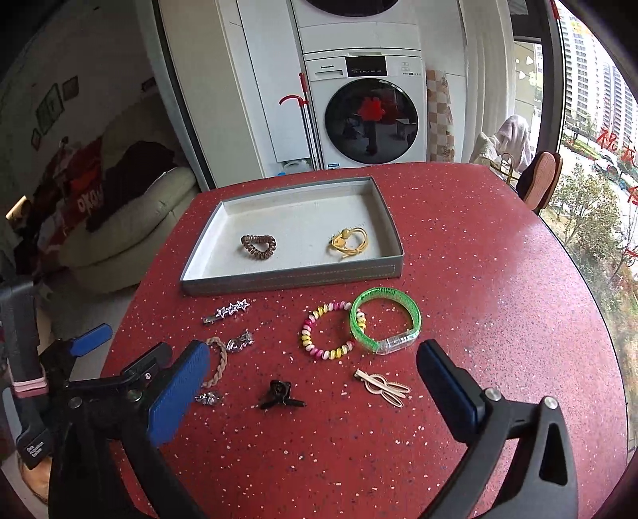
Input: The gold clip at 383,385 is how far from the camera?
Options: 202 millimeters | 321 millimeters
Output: 202 millimeters
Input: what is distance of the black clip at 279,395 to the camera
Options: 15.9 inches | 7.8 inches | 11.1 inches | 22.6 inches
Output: 7.8 inches
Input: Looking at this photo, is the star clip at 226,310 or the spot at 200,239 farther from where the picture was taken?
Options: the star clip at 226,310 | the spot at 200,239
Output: the spot at 200,239
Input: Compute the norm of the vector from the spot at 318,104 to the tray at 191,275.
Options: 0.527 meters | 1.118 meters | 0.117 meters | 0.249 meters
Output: 1.118 meters
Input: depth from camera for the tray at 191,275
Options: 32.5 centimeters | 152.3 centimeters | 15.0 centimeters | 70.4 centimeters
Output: 32.5 centimeters
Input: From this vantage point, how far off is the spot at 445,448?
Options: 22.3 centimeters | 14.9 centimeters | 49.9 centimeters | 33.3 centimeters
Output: 14.9 centimeters
